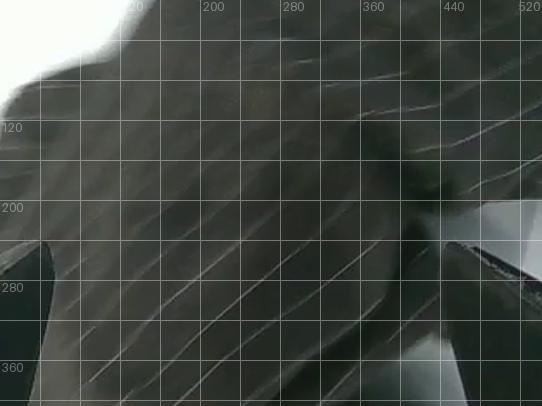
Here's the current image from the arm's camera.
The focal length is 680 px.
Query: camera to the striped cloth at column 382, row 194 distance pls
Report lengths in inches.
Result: 7.1 inches
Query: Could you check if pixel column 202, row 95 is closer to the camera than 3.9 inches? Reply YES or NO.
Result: NO
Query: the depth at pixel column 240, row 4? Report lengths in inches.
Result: 7.9 inches
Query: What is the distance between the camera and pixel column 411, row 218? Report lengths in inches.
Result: 7.2 inches
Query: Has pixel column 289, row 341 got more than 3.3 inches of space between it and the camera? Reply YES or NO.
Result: YES
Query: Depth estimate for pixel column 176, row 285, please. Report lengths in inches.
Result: 7.4 inches
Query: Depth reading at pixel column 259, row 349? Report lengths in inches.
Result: 7.1 inches
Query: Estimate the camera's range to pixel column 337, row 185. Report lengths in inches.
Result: 7.1 inches
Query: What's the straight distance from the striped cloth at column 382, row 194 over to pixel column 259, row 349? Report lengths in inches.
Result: 2.0 inches
